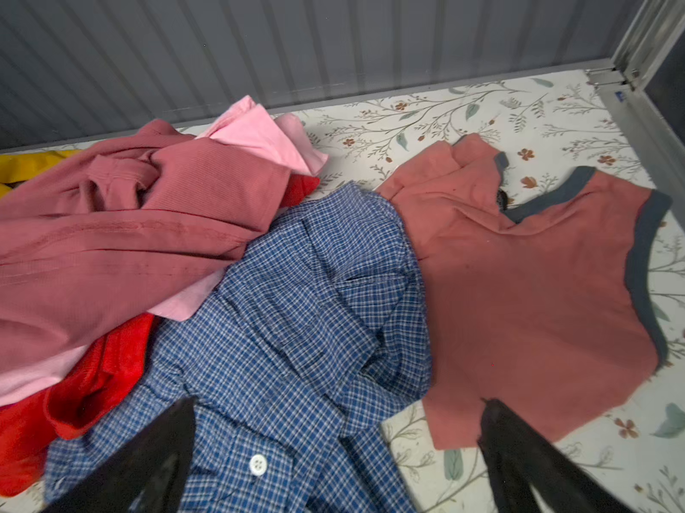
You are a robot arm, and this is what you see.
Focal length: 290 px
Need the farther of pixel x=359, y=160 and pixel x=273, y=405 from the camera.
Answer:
pixel x=359, y=160
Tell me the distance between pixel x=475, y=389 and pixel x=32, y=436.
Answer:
33 cm
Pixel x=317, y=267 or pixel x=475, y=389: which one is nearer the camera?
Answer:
pixel x=475, y=389
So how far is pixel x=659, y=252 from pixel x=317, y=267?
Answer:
30 cm
